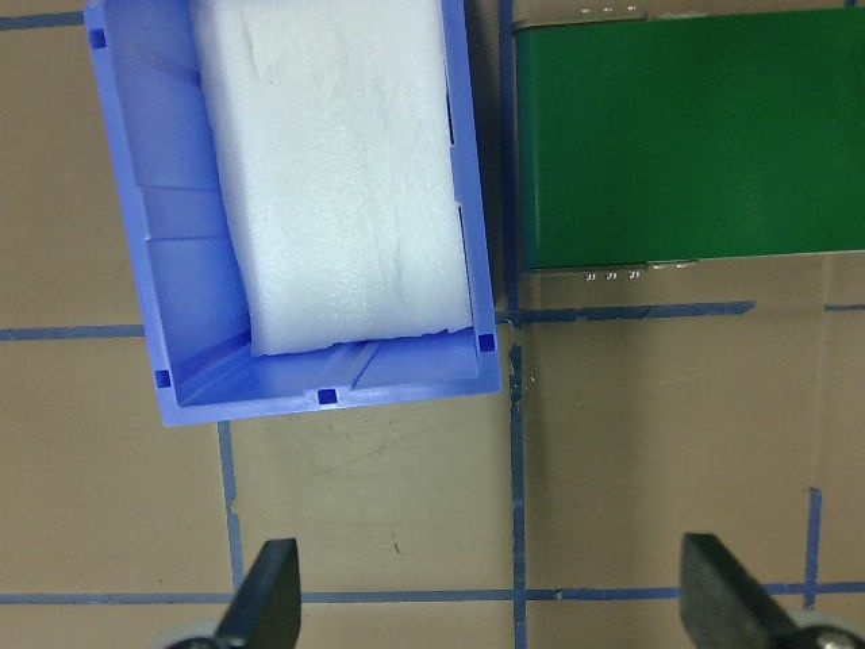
With respect to the fingers, the white foam is located on the left.
The approach depth from the fingertips to the white foam is about 11.8 inches.
